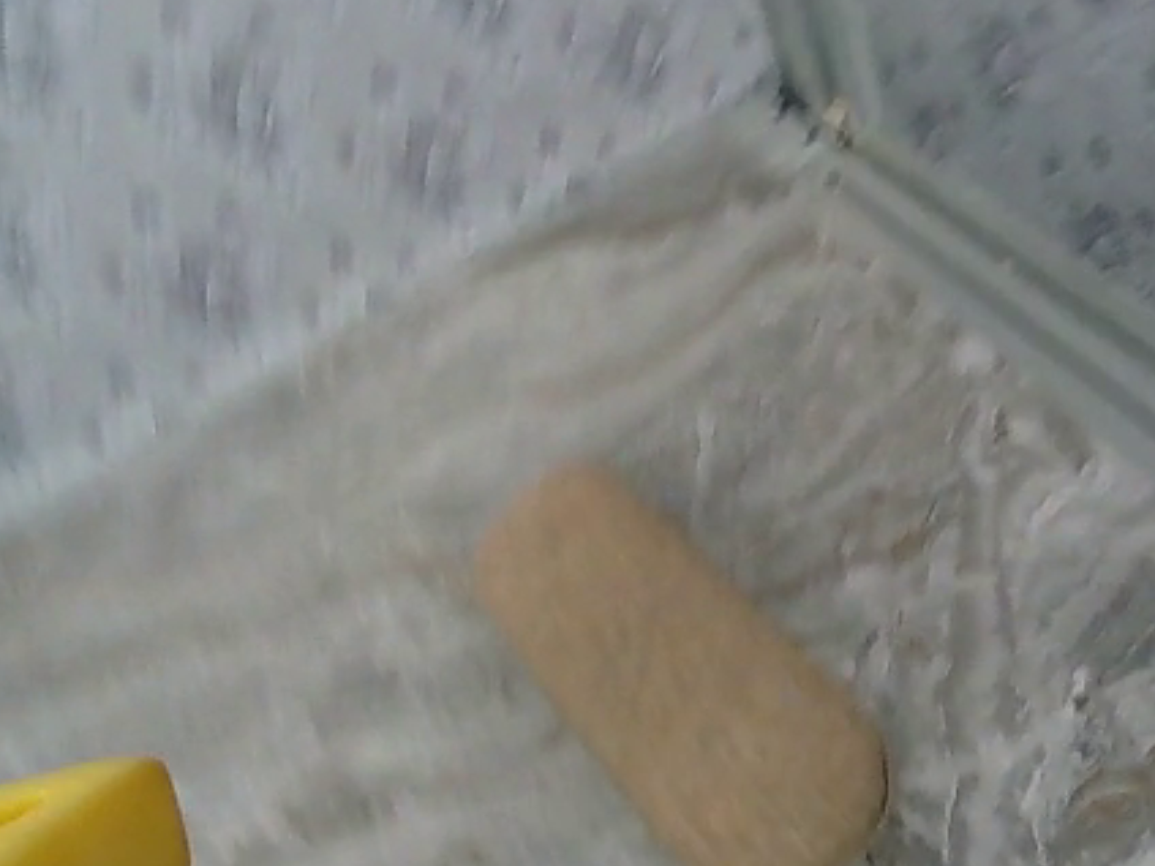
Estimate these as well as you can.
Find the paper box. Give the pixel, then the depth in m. not in view
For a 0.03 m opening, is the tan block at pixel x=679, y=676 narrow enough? no
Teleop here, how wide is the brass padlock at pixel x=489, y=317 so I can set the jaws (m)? not found
